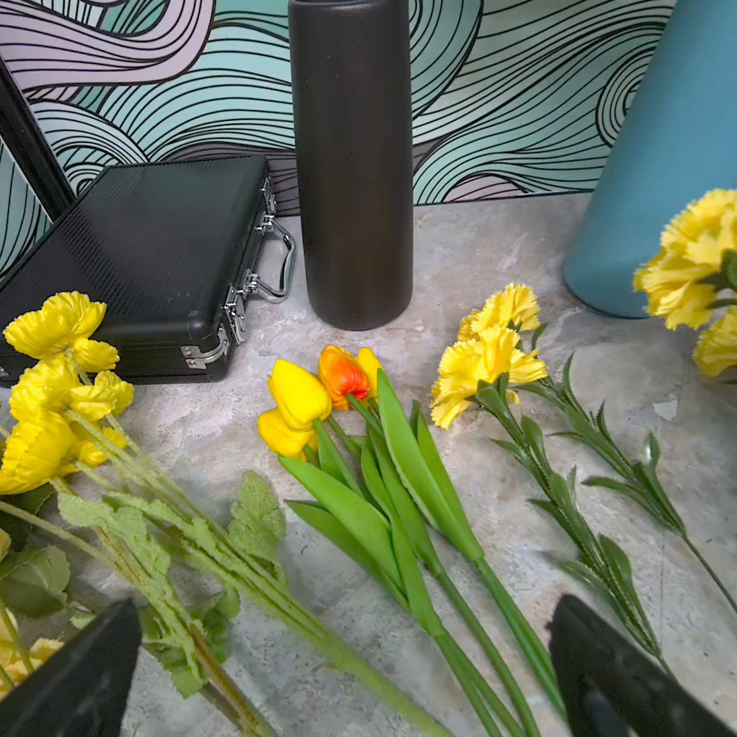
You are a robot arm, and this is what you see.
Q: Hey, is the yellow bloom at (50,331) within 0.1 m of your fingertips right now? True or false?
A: False
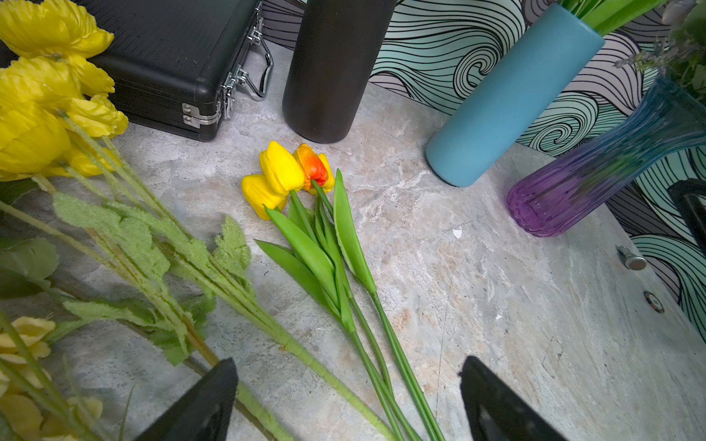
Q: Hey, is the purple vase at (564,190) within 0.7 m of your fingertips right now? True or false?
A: True
